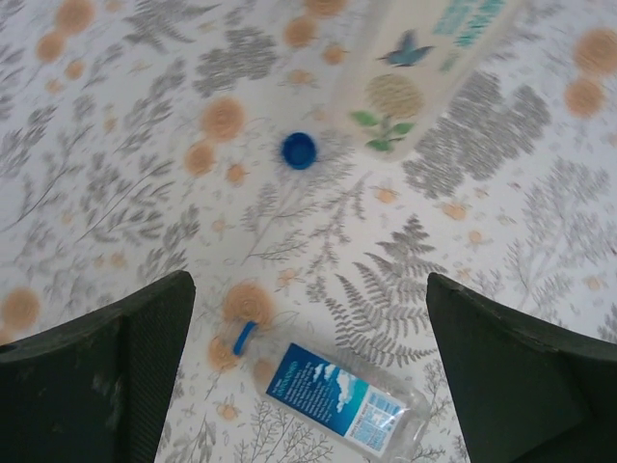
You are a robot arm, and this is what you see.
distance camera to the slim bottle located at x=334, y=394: 25.8 cm
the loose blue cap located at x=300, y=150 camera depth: 32.7 cm
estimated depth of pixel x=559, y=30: 31.7 cm
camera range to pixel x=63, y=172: 36.1 cm
